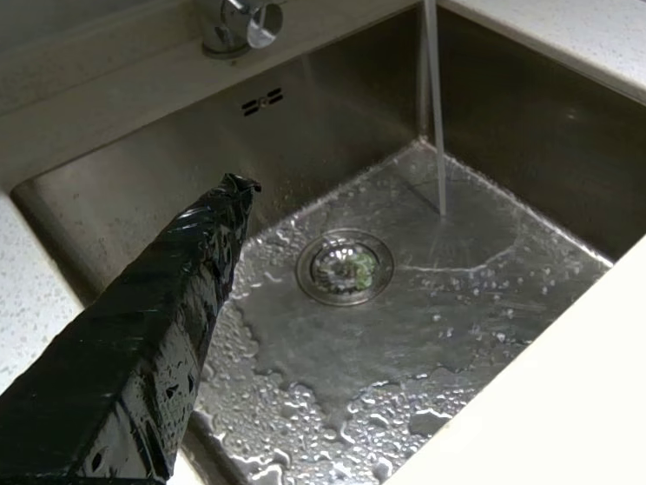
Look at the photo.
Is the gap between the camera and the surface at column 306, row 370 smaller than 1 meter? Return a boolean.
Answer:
True
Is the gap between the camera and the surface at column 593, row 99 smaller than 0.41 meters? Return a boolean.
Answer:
False
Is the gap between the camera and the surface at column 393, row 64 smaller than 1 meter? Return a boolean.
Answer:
True
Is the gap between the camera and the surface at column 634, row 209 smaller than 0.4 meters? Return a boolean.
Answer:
False
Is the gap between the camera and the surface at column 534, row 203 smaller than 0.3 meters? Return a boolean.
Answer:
False
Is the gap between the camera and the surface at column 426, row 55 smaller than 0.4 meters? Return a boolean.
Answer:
False
